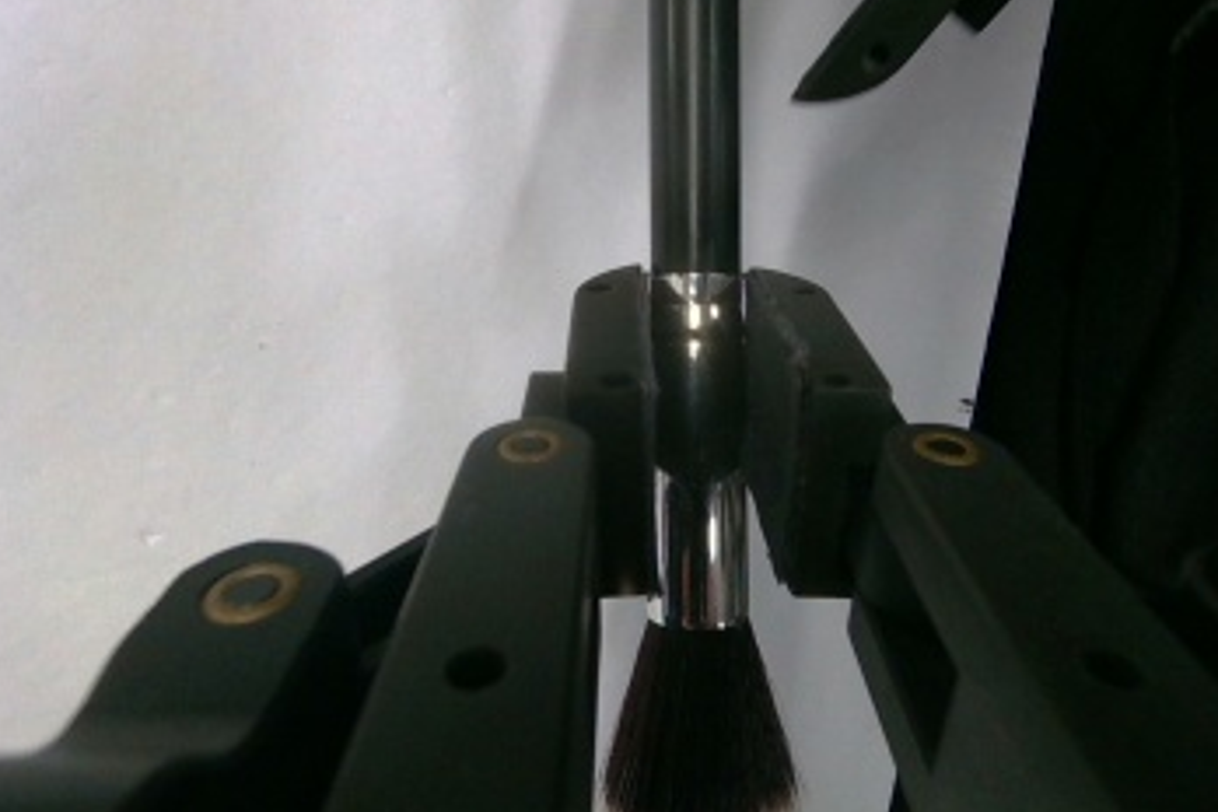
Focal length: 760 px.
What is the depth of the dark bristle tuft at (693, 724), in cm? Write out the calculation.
Physical size ≈ 2.1 cm
Edges: (621, 724), (778, 724)
Apparent size = 778 - 621 = 157 px
Depth = focal length * physical size / apparent size = 760 * 2.1 / 157 = 10.2 cm
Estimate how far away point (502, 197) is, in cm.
15.6
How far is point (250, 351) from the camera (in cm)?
14.7
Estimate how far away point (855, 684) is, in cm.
15.7
